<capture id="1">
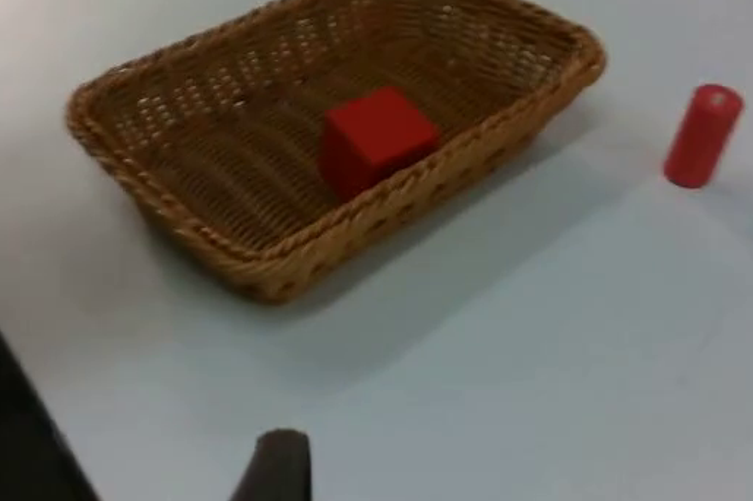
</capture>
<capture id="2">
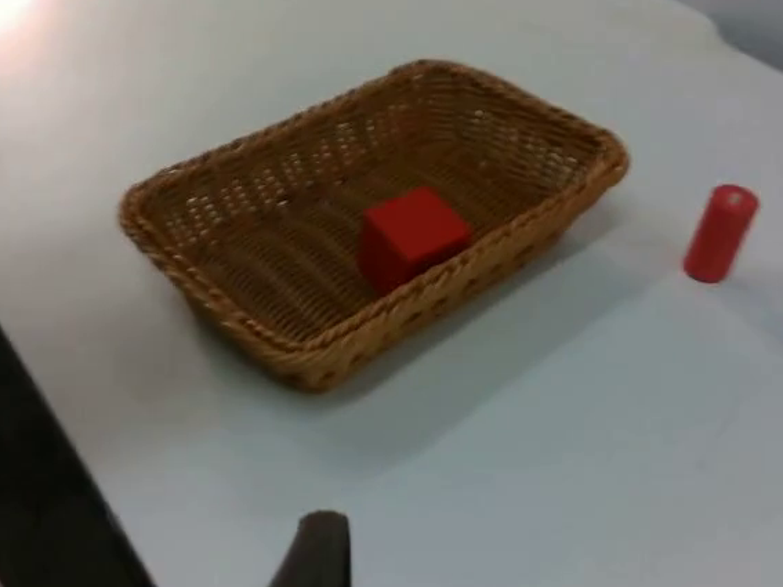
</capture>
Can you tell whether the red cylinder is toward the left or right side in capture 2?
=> Right.
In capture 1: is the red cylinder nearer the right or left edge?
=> Right.
